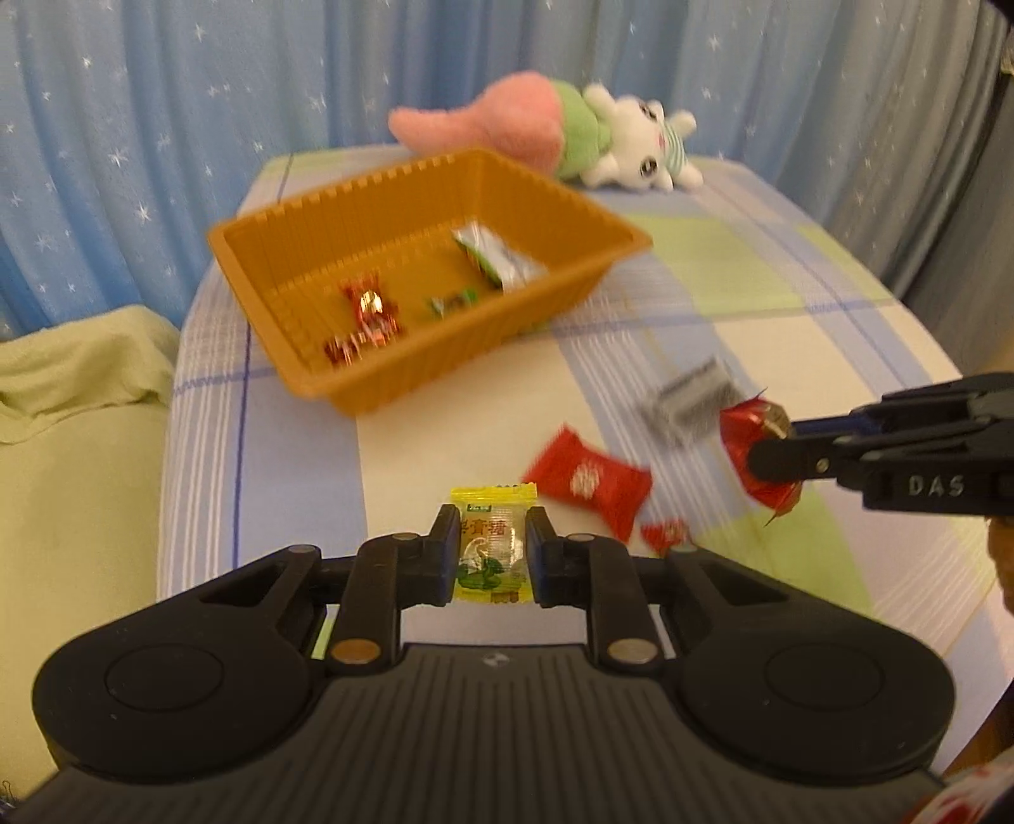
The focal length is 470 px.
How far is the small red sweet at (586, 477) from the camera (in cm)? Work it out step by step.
Actual size ≈ 6.3 cm
Edge pixels: (543, 452), (639, 508)
Size in pixels = √((639 - 543)² + (508 - 452)²) = 111 px
Distance = focal length · actual size / size in pixels = 470 · 6.3 / 111 = 26.7 cm
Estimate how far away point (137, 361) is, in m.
0.615
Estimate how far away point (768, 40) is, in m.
0.606
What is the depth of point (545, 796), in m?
0.036
